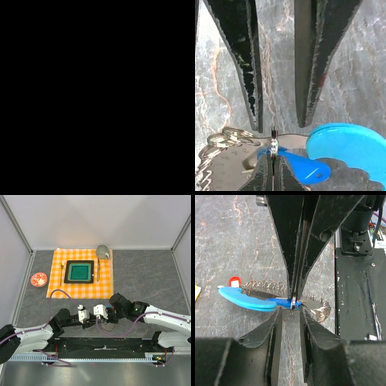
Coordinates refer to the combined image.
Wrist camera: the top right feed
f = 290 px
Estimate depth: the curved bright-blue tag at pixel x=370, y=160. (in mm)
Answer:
163 millimeters
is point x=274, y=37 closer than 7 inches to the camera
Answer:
no
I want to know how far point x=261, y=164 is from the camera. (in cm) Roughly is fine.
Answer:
13 centimeters
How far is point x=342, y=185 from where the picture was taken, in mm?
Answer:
256 millimeters
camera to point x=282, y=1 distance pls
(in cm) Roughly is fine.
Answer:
25 centimeters
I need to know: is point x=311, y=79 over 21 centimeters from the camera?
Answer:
no
